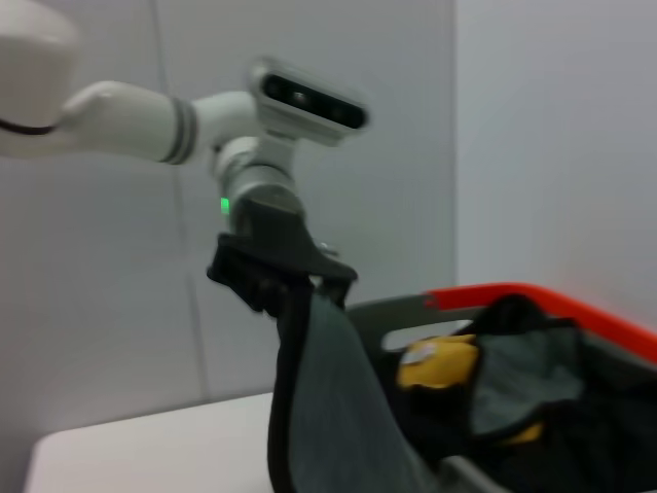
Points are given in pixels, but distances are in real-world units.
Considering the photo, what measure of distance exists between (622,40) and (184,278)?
57.0 cm

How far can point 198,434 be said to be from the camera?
78.8cm

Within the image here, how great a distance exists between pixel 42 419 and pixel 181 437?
0.18 m

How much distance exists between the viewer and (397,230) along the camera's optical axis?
35.56 inches

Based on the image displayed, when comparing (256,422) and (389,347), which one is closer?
(389,347)

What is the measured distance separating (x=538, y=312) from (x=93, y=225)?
0.53 m

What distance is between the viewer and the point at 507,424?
18.18 inches

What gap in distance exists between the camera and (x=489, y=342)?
656mm

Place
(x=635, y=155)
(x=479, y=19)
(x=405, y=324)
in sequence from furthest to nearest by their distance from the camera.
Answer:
(x=479, y=19) → (x=405, y=324) → (x=635, y=155)

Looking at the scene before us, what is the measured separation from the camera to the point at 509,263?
80.8cm

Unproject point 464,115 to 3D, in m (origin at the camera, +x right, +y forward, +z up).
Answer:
(0.189, 0.868, 0.182)

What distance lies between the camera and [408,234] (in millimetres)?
911

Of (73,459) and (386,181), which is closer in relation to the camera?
(73,459)

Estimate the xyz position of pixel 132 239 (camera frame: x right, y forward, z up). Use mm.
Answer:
(-246, 787, 9)

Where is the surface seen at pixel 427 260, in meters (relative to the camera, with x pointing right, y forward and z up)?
(0.148, 0.930, -0.022)

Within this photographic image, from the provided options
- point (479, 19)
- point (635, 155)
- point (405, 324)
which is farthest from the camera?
point (479, 19)

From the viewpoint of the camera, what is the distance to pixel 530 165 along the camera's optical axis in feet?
2.43

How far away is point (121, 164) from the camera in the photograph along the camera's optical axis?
30.07 inches

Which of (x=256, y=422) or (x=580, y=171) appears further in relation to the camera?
(x=256, y=422)

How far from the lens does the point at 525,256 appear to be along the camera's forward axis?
2.526ft

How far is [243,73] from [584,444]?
0.57 meters

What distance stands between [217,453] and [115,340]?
0.20m

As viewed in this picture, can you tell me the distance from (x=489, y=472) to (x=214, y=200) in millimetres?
512
